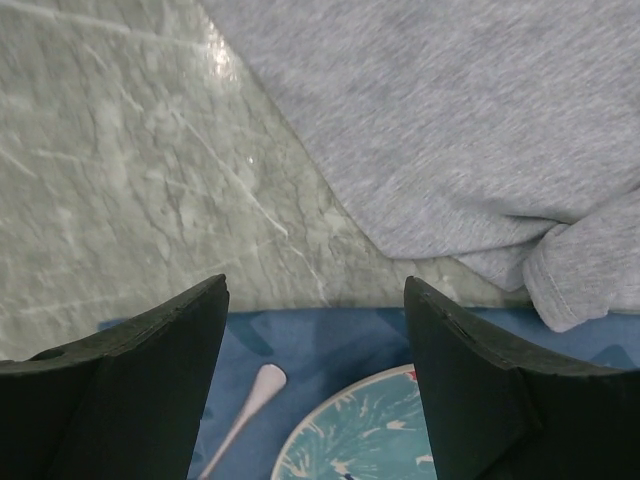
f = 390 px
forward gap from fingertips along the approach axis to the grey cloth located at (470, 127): 9.4 centimeters
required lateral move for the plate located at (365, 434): right
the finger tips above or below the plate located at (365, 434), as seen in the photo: above
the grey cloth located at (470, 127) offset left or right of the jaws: 7.9 centimeters to the right
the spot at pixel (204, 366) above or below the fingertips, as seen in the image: below
